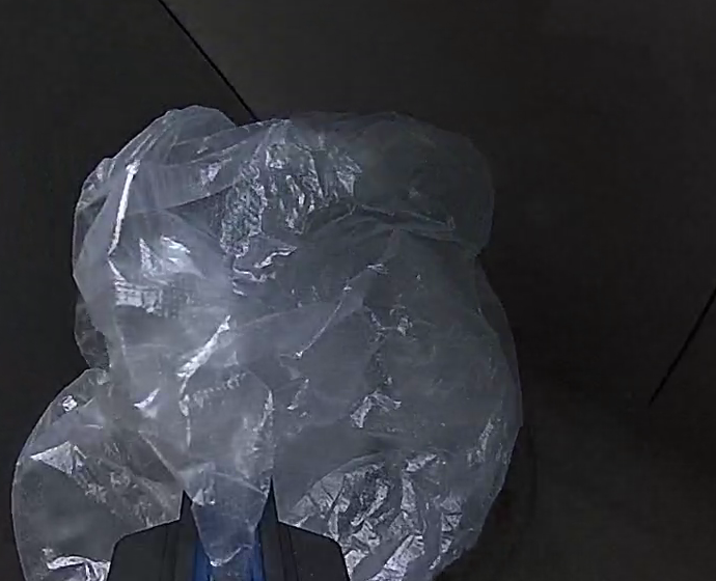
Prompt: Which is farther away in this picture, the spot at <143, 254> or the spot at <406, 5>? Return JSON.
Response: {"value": "spot at <406, 5>"}

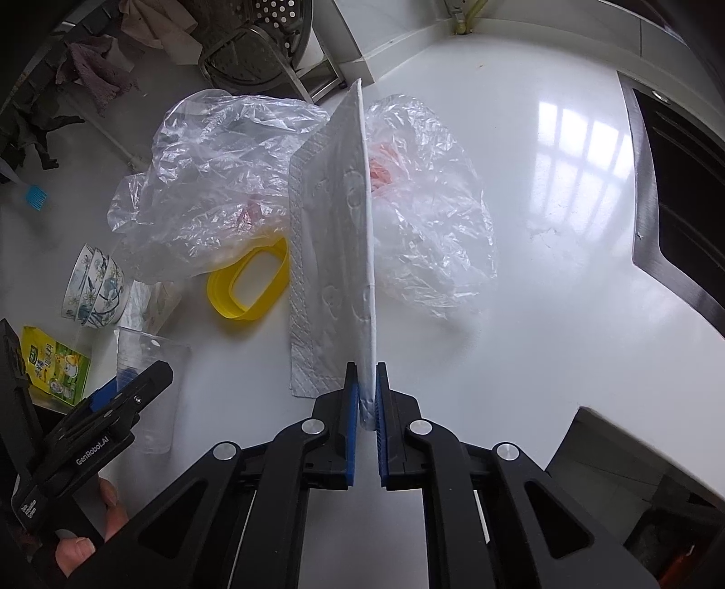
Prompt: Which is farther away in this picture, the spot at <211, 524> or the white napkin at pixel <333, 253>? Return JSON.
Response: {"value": "white napkin at pixel <333, 253>"}

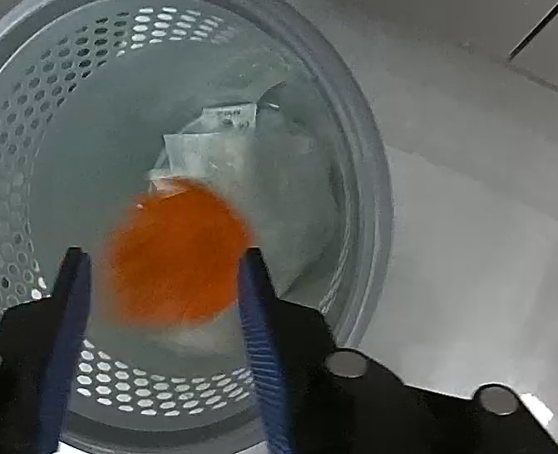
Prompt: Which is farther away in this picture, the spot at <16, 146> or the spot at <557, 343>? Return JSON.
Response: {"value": "spot at <557, 343>"}

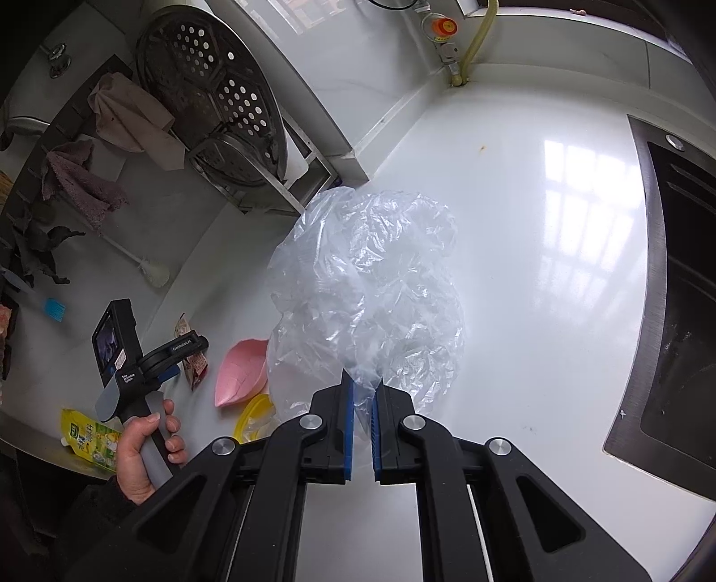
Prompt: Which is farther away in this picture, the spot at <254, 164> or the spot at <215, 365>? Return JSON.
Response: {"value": "spot at <215, 365>"}

